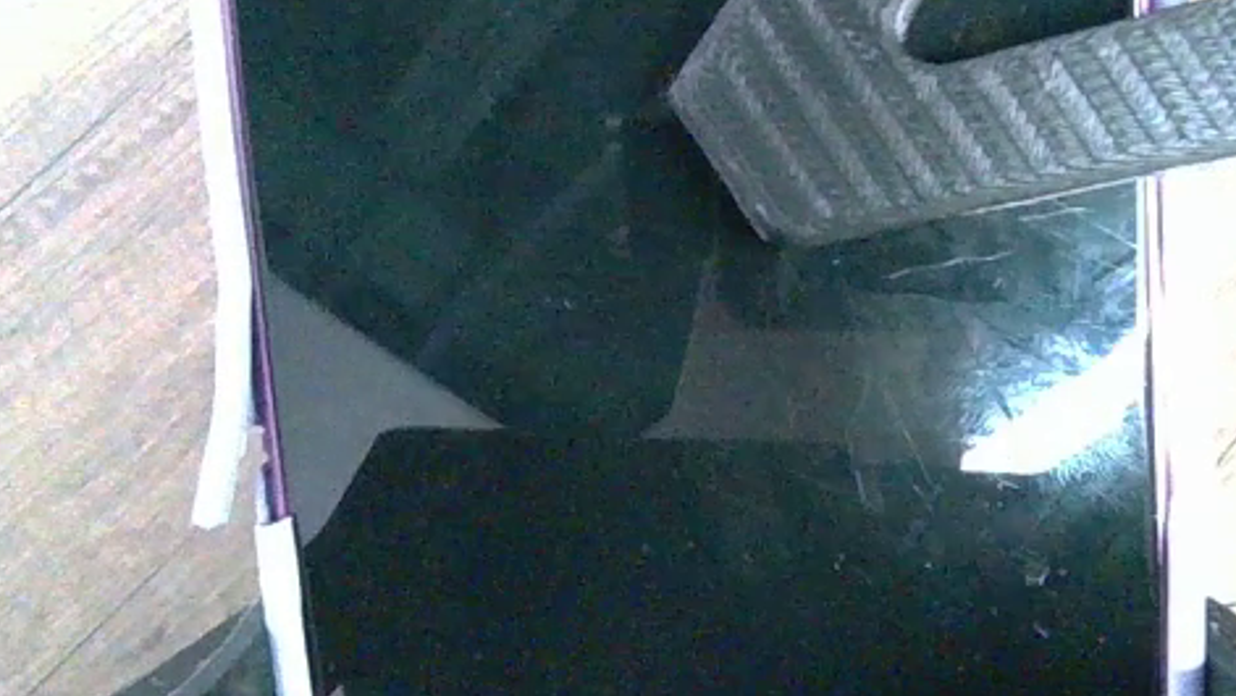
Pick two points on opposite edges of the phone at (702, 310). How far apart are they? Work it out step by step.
Real size ≈ 7.2 cm
Opposite edges: (255, 357), (1145, 265)
Apparent size = √((1145 − 255)² + (357 − 265)²) = 895 px
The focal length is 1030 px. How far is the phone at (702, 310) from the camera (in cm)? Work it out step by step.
Distance from the camera = focal length × real size / apparent size = 1030 × 7.2 / 895 = 8.3 cm
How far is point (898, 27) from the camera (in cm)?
7.1
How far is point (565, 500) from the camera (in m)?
0.08
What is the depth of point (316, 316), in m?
0.08
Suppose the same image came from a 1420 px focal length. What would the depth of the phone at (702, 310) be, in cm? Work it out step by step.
Distance from the camera = focal length × real size / apparent size = 1420 × 7.2 / 895 = 11.4 cm
